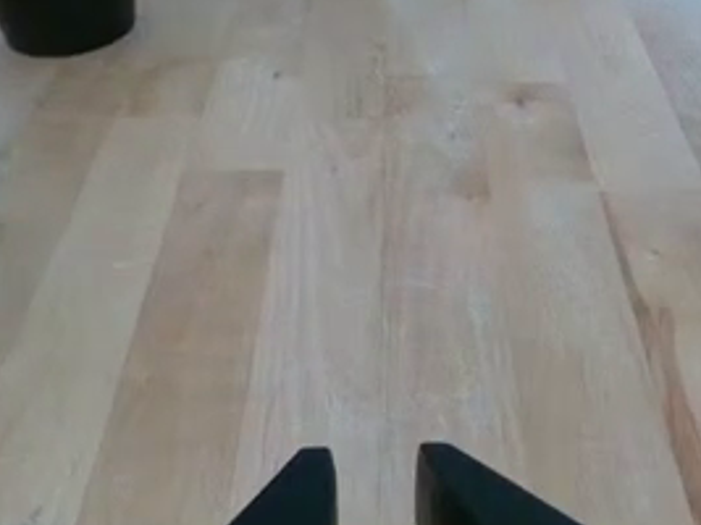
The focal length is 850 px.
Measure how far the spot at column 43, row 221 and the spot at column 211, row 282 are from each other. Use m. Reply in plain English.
That's roughly 0.093 m.
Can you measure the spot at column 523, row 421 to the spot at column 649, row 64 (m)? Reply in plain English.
~0.265 m
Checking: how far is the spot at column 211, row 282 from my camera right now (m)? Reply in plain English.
About 0.344 m.
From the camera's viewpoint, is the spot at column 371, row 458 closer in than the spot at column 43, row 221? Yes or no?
yes
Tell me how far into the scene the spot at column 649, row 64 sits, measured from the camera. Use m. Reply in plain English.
Approximately 0.473 m.
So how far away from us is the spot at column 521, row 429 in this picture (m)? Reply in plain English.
It's about 0.284 m away.
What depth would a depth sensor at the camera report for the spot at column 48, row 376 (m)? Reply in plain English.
It's roughly 0.304 m from the lens.
